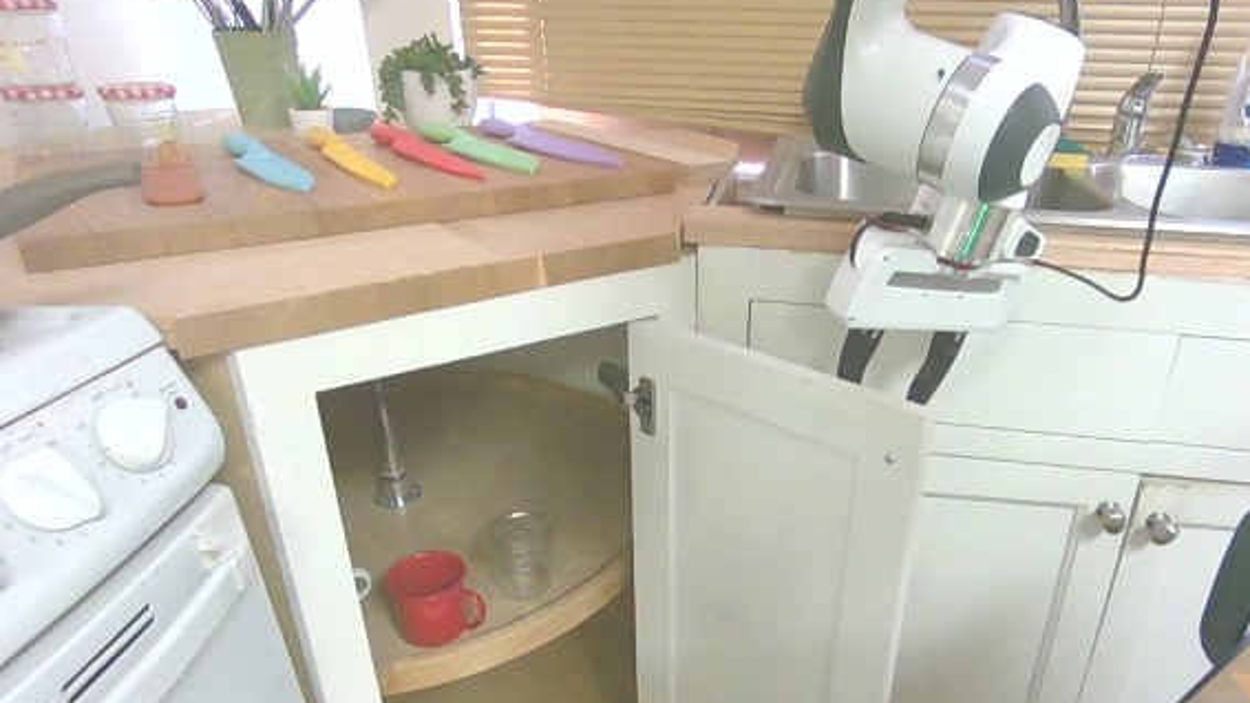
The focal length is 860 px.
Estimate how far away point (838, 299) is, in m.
0.705
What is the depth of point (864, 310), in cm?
70.5
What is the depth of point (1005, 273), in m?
0.760
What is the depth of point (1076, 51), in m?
0.624
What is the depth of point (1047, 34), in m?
0.610
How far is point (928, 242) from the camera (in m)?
0.706
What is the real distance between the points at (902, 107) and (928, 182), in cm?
5.9
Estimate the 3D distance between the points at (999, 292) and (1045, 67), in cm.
22.2
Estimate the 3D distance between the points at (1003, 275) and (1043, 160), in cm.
17.7
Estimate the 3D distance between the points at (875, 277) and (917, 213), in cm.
6.7
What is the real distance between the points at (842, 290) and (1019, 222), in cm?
15.4
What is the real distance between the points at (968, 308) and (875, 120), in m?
0.228
